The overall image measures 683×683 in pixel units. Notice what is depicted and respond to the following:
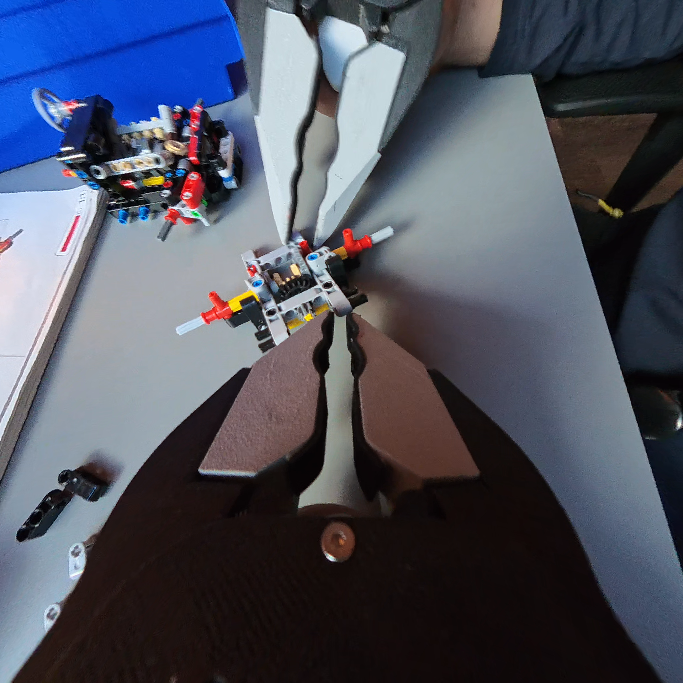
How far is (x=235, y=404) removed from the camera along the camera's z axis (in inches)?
3.22

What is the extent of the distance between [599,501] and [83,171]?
33.4cm

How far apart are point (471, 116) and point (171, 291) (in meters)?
0.256

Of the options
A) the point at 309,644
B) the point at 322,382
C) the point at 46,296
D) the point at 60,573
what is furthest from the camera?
the point at 46,296

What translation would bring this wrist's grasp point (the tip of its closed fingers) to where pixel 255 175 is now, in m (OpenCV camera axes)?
(-0.065, -0.111, 0.065)

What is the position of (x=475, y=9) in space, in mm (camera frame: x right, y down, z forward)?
(92, -229, 198)

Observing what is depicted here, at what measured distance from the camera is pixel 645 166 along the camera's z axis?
344 millimetres

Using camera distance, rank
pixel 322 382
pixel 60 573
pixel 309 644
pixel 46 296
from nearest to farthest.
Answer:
pixel 309 644 < pixel 322 382 < pixel 60 573 < pixel 46 296

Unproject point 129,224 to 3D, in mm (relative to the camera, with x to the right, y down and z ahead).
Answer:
(-156, -86, 210)

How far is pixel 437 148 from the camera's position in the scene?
0.213 m

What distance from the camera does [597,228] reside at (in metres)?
0.294

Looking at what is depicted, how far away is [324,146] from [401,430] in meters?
0.230

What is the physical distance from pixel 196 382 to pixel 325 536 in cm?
14.1

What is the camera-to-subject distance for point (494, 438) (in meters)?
0.072

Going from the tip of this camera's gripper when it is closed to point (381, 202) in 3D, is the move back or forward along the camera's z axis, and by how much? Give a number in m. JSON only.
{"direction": "forward", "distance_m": 0.048}

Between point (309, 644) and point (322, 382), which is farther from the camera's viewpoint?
point (322, 382)

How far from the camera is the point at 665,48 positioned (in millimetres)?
223

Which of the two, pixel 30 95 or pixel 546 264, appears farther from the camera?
pixel 30 95

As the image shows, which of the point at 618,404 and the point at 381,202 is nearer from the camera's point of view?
the point at 618,404

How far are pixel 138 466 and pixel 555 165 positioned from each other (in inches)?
12.71

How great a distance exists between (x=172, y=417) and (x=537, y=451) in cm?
19.3

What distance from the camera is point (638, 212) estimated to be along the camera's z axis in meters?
0.278

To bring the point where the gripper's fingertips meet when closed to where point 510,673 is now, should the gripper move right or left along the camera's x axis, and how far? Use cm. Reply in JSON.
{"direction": "right", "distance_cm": 2.2}

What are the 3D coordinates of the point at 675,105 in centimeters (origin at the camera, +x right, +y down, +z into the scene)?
(29.6, -20.9, 25.4)

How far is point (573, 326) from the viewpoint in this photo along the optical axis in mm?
161

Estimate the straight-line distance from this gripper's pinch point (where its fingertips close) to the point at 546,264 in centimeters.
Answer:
13.2

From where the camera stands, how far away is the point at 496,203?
19.3 cm
